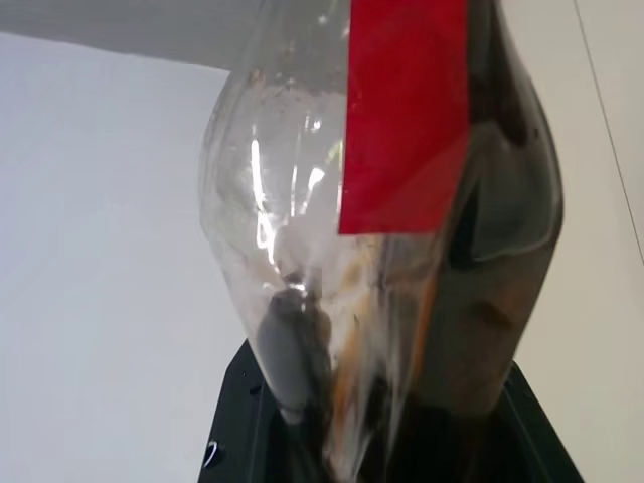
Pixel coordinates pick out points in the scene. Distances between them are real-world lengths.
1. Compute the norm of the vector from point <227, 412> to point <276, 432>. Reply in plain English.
Roughly 0.3in in a straight line.
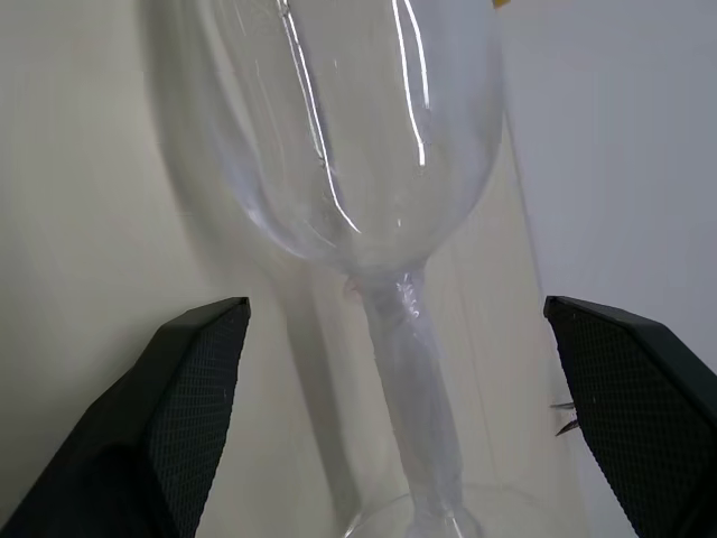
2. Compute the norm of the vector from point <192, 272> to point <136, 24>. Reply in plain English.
Roughly 2.6in in a straight line.
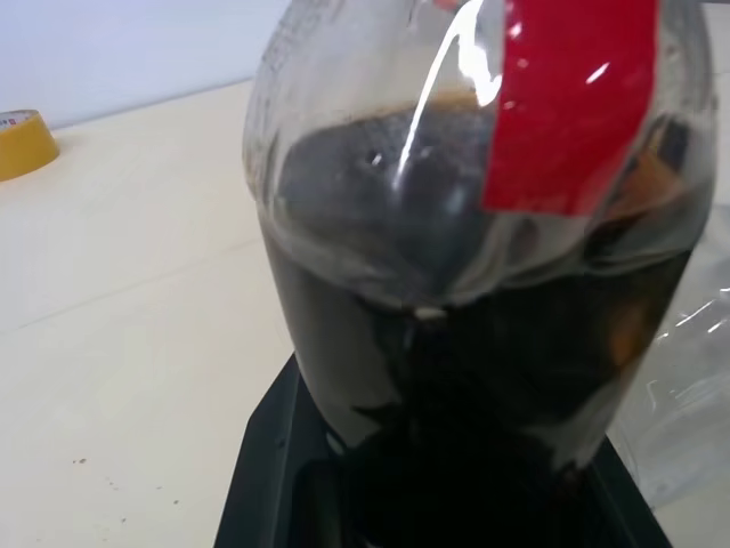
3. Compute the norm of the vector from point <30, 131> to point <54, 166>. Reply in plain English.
Roughly 1.4in in a straight line.
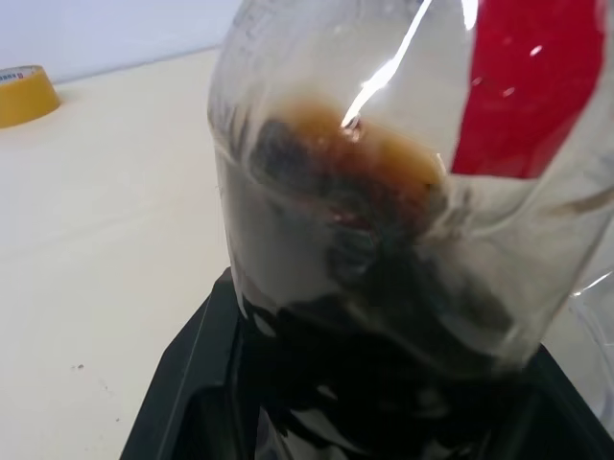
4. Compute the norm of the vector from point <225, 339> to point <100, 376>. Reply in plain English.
Roughly 4.6in in a straight line.
